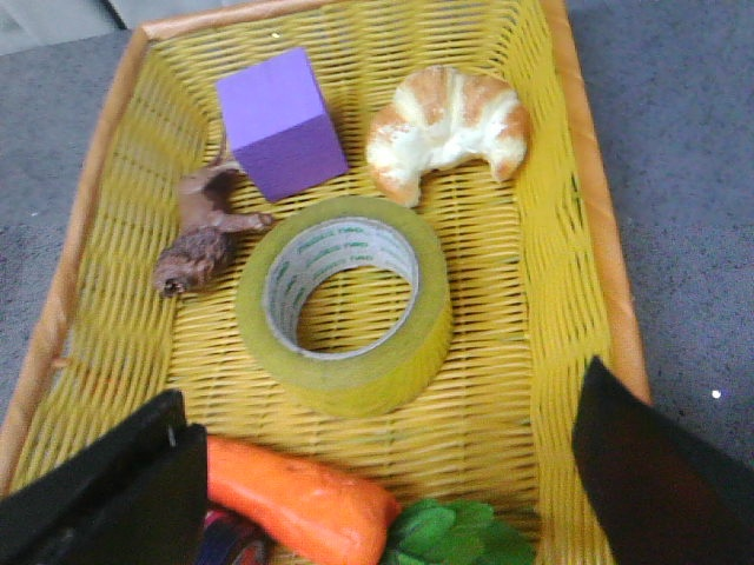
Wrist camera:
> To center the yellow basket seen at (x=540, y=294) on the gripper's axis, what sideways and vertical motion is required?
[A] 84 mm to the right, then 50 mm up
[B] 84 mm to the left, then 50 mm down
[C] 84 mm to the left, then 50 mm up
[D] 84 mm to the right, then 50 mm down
D
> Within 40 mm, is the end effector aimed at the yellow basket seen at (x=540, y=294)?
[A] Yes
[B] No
B
